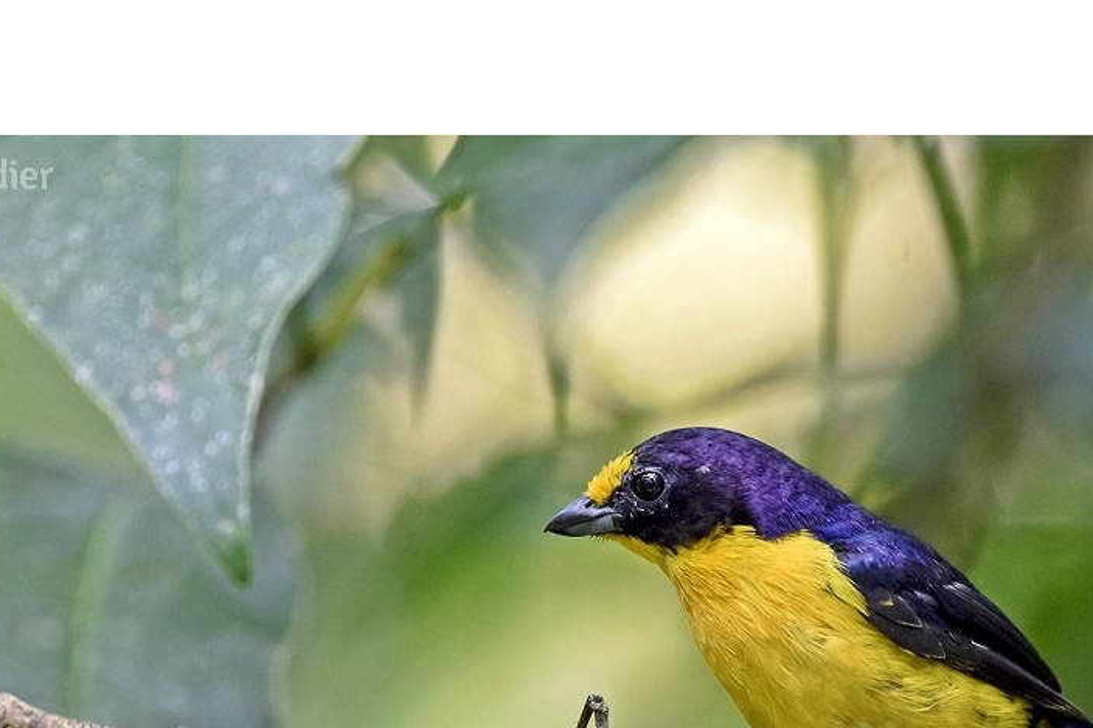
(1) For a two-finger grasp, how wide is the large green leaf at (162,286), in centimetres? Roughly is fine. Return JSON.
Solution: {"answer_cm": 6}
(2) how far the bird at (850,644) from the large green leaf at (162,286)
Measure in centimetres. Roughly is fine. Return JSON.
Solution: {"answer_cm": 10}
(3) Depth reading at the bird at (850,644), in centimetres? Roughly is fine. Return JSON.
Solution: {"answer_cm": 35}
